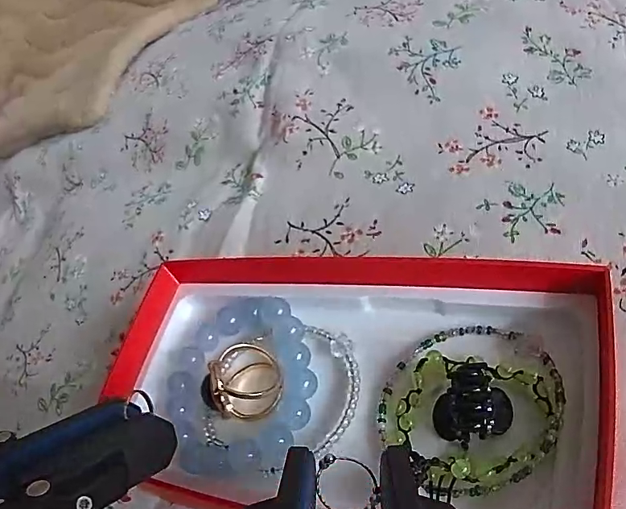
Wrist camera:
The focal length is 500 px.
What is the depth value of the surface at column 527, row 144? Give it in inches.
Around 9.9in.
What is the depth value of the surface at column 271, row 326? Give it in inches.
Around 7.4in.
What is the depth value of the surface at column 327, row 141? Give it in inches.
Around 11.8in.
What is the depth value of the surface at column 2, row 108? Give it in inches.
Around 23.5in.
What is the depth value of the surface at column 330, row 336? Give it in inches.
Around 7.1in.
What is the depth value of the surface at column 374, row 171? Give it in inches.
Around 11.1in.
